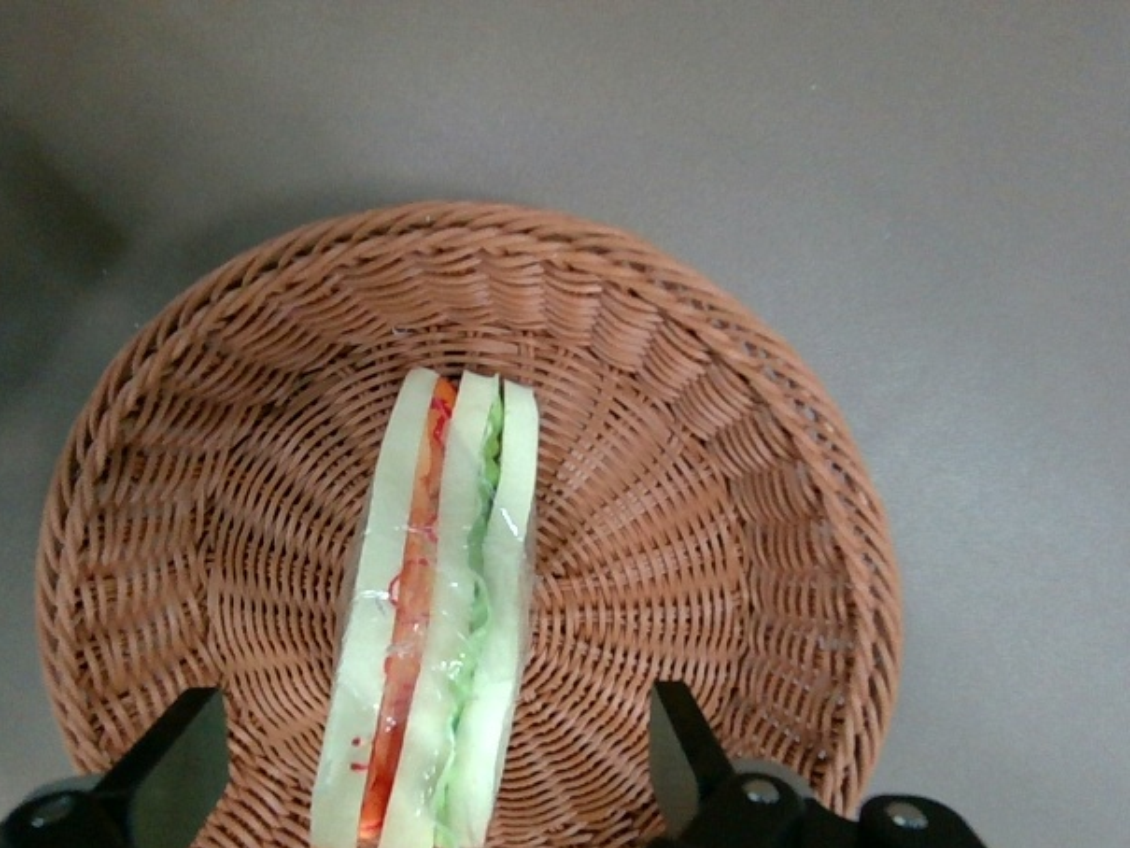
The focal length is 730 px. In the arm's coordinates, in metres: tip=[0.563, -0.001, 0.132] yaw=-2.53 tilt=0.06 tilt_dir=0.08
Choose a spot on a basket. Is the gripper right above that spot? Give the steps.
Basket: pixel (716, 555)
Spot straight below the gripper: (500, 623)
Error right in the image ≈ 0.075 m
Error up in the image ≈ 0.000 m
Image right, in the arm's axes = (cos(yaw), sin(yaw)) = (cos(-2.53), sin(-2.53)) = (-0.819, -0.574)
Image up, in the arm's axes = (-sin(yaw), cos(yaw)) = (0.574, -0.819)
Move = error right · image right + error up · image up = 0.075 · (-0.819, -0.574) + 0.000 · (0.574, -0.819) = (-0.061, -0.043) m
Goal = tip + move = (0.563, -0.001) + (-0.061, -0.043) = (0.502, -0.044) m
Length of the move = √((-0.061)² + (-0.043)²) = 0.075 m
Lined up (within 0.02 m)? 0.075 ≥ 0.02, so no
